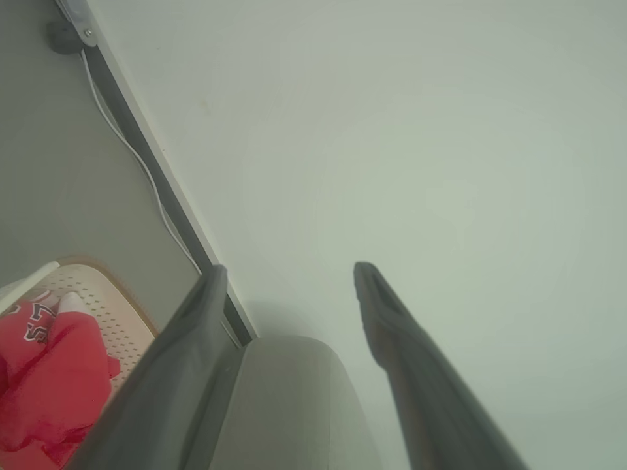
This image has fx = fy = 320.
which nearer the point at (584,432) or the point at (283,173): the point at (283,173)
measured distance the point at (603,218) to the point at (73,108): 113.2 centimeters
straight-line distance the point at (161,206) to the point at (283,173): 32.4 centimeters
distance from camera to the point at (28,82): 51.8 centimeters
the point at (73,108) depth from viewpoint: 60.2 centimeters
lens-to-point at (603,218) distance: 70.3 centimeters
